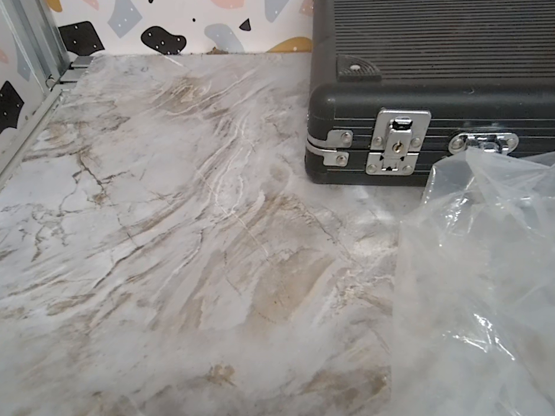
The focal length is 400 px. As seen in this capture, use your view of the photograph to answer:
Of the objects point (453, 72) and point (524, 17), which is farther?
point (524, 17)

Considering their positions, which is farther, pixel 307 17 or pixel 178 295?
pixel 307 17

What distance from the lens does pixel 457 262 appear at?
22.2 centimetres

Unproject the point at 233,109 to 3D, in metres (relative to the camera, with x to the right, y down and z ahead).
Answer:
(-0.038, -0.073, 0.336)

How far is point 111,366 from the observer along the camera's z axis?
17.9cm

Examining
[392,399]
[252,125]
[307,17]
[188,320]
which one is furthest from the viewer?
[307,17]

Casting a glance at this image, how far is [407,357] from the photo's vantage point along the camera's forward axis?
184 millimetres

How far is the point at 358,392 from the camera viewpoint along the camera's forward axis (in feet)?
0.57

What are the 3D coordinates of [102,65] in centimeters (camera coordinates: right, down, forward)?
(-17.6, -13.0, 40.0)

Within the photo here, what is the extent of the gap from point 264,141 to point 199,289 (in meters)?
0.13

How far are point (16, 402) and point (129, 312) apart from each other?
0.06m

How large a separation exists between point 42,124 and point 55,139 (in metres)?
0.03

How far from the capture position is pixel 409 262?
22.2 cm

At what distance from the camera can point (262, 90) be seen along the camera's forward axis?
0.35 meters

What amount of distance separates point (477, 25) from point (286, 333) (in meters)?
0.22

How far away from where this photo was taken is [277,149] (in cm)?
29.5

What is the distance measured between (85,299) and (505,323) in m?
0.21

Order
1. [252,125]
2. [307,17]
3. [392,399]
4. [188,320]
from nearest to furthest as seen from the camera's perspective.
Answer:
[392,399], [188,320], [252,125], [307,17]

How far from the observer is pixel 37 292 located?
21.1 centimetres

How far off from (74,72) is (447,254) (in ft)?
1.20

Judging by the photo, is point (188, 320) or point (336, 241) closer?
point (188, 320)

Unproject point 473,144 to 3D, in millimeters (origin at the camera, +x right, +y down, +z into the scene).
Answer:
(104, -30, 229)

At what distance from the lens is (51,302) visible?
20.5cm
